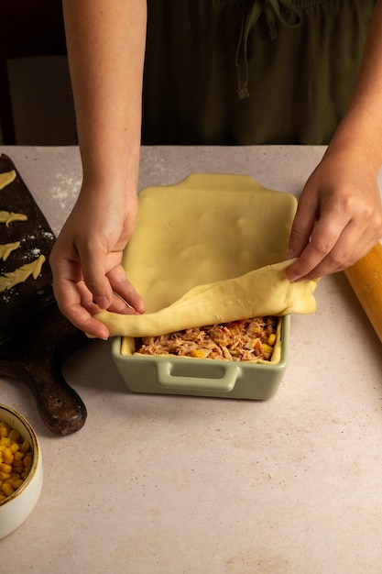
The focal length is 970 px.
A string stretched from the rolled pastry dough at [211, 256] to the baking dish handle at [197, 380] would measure sixteen centimetres.
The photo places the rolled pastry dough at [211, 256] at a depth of one hundred two centimetres.
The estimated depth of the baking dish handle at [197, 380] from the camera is ninety-one centimetres.
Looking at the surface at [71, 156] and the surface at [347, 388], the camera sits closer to the surface at [347, 388].
